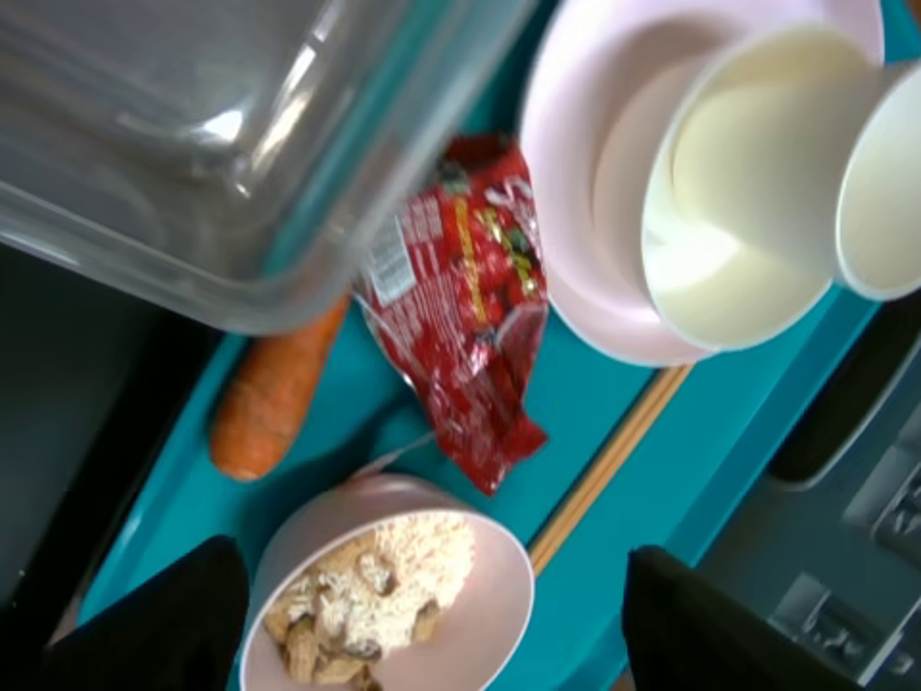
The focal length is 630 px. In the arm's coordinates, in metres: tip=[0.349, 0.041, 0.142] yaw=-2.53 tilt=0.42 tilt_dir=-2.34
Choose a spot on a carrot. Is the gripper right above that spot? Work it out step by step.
Carrot: pixel (267, 400)
Going straight down, the gripper lands at: (270, 301)
Offset right in the picture: about -0.006 m
Offset up in the picture: about -0.026 m
Picture right, in the arm's axes = (cos(yaw), sin(yaw)) = (cos(-2.53), sin(-2.53)) = (-0.819, -0.574)
Picture up, in the arm's axes = (-sin(yaw), cos(yaw)) = (0.574, -0.819)
Move = offset right * picture right + offset up * picture up = -0.006 * (-0.819, -0.574) + (-0.026) * (0.574, -0.819) = (-0.010, 0.025) m
Target = tip + move = (0.349, 0.041) + (-0.010, 0.025) = (0.339, 0.066) m
Length of the move = sqrt((-0.010)^2 + 0.025^2) = 0.027 m
Lined up (within 0.02 m)? 0.027 >= 0.02, so no
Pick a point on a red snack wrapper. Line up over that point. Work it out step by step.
Red snack wrapper: pixel (455, 281)
Going straight down, the gripper lands at: (270, 301)
Offset right in the picture: about 0.064 m
Offset up in the picture: about 0.005 m
Picture right, in the arm's axes = (cos(yaw), sin(yaw)) = (cos(-2.53), sin(-2.53)) = (-0.819, -0.574)
Picture up, in the arm's axes = (-sin(yaw), cos(yaw)) = (0.574, -0.819)
Move = offset right * picture right + offset up * picture up = 0.064 * (-0.819, -0.574) + 0.005 * (0.574, -0.819) = (-0.050, -0.041) m
Target = tip + move = (0.349, 0.041) + (-0.050, -0.041) = (0.299, 0.000) m
Length of the move = sqrt((-0.050)^2 + (-0.041)^2) = 0.065 m
Already lined up (within 0.02 m)? 0.065 >= 0.02, so no
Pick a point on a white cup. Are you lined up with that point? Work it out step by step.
White cup: pixel (839, 160)
Going straight down, the gripper lands at: (270, 301)
Offset right in the picture: about 0.152 m
Offset up in the picture: about 0.052 m
Picture right, in the arm's axes = (cos(yaw), sin(yaw)) = (cos(-2.53), sin(-2.53)) = (-0.819, -0.574)
Picture up, in the arm's axes = (-sin(yaw), cos(yaw)) = (0.574, -0.819)
Move = offset right * picture right + offset up * picture up = 0.152 * (-0.819, -0.574) + 0.052 * (0.574, -0.819) = (-0.095, -0.130) m
Target = tip + move = (0.349, 0.041) + (-0.095, -0.130) = (0.254, -0.089) m
Length of the move = sqrt((-0.095)^2 + (-0.130)^2) = 0.161 m
Lined up (within 0.02 m)? 0.161 >= 0.02, so no
